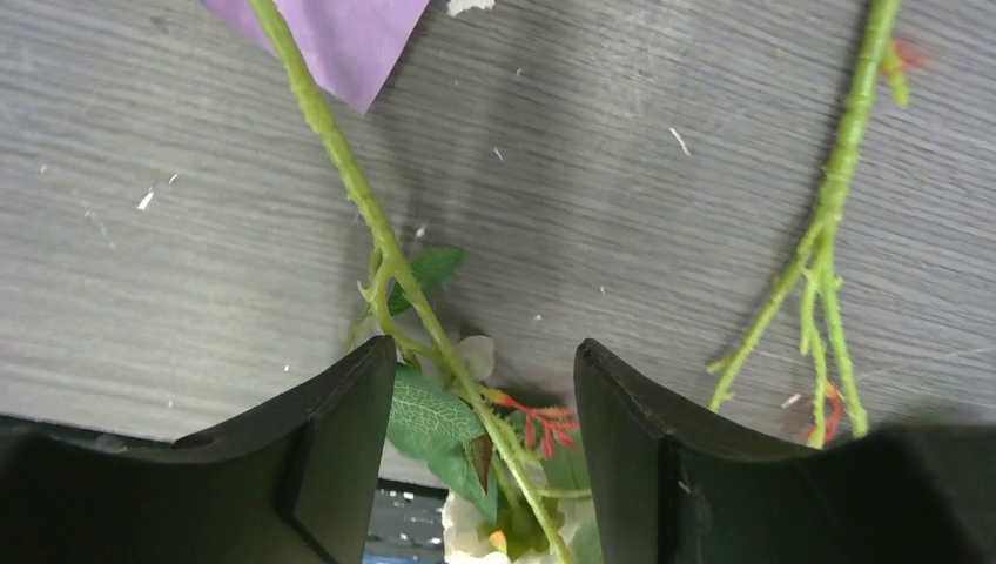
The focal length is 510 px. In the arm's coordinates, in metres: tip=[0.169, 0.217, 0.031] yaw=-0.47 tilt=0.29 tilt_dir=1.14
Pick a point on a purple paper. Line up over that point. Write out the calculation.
Purple paper: at (350, 32)
Spot straight below the gripper: (483, 306)
Offset right in the picture ≈ -0.030 m
Offset up in the picture ≈ 0.083 m
Picture right, in the arm's axes = (cos(yaw), sin(yaw)) = (cos(-0.47), sin(-0.47)) = (0.892, -0.453)
Picture up, in the arm's axes = (-sin(yaw), cos(yaw)) = (0.453, 0.892)
Move = offset right × picture right + offset up × picture up = -0.030 × (0.892, -0.453) + 0.083 × (0.453, 0.892) = (0.011, 0.088) m
New position = tip + move = (0.169, 0.217) + (0.011, 0.088) = (0.180, 0.305) m
Distance to move = √(0.011² + 0.088²) = 0.089 m
Lined up to begin with (within 0.02 m)? 0.089 ≥ 0.02, so no
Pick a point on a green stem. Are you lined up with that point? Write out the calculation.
Green stem: at (320, 118)
Spot straight below the gripper: (483, 306)
Offset right in the picture ≈ -0.040 m
Offset up in the picture ≈ 0.064 m
Picture right, in the arm's axes = (cos(yaw), sin(yaw)) = (cos(-0.47), sin(-0.47)) = (0.892, -0.453)
Picture up, in the arm's axes = (-sin(yaw), cos(yaw)) = (0.453, 0.892)
Move = offset right × picture right + offset up × picture up = -0.040 × (0.892, -0.453) + 0.064 × (0.453, 0.892) = (-0.007, 0.075) m
New position = tip + move = (0.169, 0.217) + (-0.007, 0.075) = (0.162, 0.292) m
Distance to move = √((-0.007)² + 0.075²) = 0.075 m
Lined up (within 0.02 m)? 0.075 ≥ 0.02, so no
